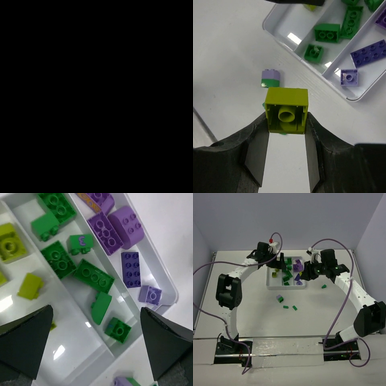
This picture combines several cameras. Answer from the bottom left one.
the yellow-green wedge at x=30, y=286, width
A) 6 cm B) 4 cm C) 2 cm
C
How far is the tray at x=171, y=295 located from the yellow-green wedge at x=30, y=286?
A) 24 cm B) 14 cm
A
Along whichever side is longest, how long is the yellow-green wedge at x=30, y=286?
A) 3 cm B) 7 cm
A
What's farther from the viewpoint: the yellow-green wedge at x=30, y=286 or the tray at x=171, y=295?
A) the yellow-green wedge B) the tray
B
